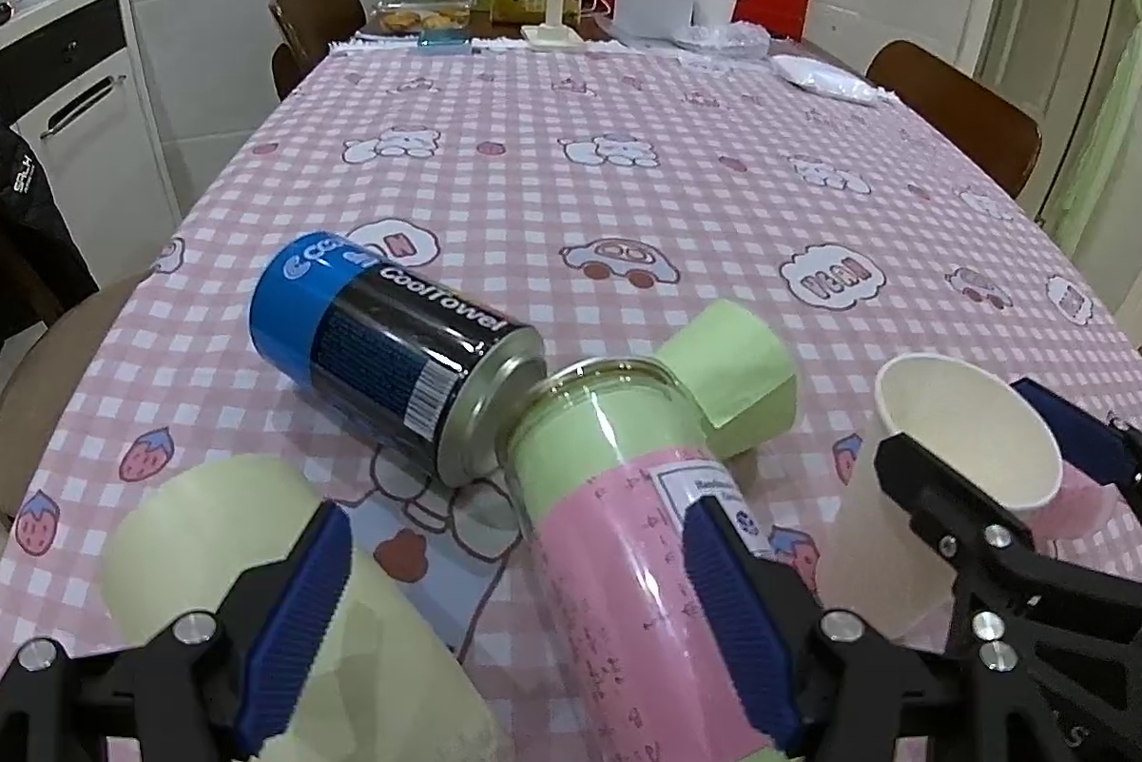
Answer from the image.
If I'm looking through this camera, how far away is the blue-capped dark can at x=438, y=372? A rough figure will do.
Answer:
Maybe 19 centimeters.
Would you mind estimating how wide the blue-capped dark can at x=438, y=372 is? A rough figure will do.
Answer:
Around 6 centimeters, I'd say.
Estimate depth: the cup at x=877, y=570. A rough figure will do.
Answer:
Its depth is about 15 centimeters.
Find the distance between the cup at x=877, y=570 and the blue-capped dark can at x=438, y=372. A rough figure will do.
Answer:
The distance is about 16 centimeters.
